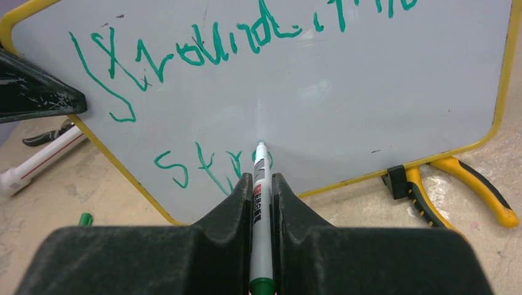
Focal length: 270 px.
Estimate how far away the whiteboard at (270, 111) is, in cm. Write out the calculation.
Real size ≈ 30.1 cm
Edge pixels: (88, 111), (501, 111)
Size in the image = 501 - 88 = 413 px
Depth = focal length · real size / size in the image = 270 · 30.1 / 413 = 19.7 cm
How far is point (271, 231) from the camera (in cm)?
10.7
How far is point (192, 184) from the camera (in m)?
0.232
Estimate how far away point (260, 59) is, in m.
0.169
